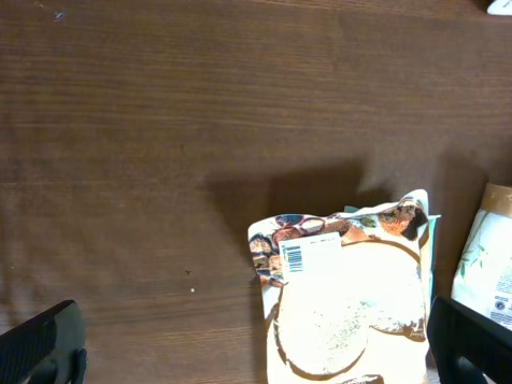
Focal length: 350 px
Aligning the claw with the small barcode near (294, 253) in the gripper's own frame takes 29 mm to the right and 93 mm down.
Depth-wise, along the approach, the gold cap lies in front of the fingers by 202 mm.
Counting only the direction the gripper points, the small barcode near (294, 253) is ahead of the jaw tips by 159 mm.
